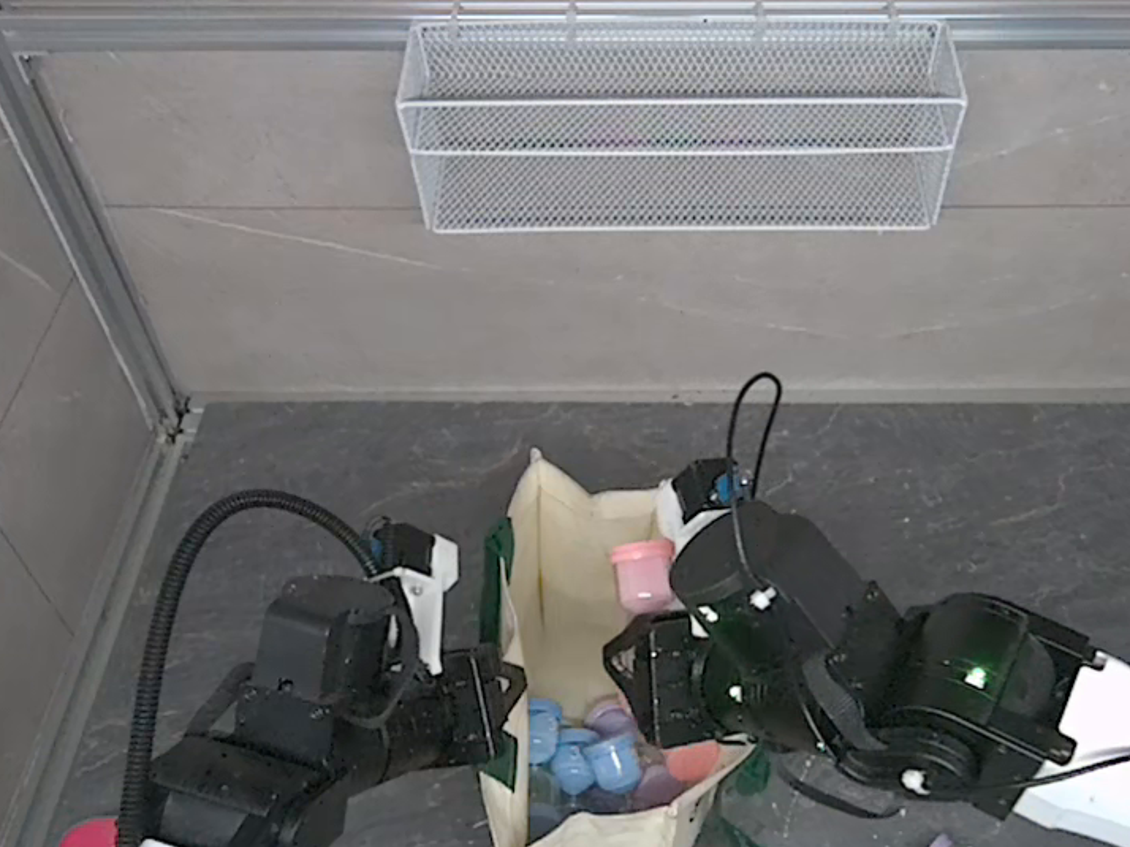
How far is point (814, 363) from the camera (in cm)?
123.3
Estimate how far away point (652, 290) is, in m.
1.162
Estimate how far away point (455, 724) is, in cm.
67.8
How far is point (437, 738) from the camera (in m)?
0.666
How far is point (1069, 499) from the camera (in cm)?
115.7
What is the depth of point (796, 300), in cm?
116.0
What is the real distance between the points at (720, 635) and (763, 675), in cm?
2.7
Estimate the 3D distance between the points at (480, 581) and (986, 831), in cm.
44.4
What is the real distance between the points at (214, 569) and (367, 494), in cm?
15.9
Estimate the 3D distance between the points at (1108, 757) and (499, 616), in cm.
47.5
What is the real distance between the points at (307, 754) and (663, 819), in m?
0.230
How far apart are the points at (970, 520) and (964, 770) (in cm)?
70.6
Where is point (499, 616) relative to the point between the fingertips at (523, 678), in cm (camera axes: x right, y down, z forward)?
-2.3, -3.7, 4.6
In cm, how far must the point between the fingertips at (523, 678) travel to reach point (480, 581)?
10.5
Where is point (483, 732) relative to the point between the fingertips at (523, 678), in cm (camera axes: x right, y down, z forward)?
-1.0, 1.5, -10.8
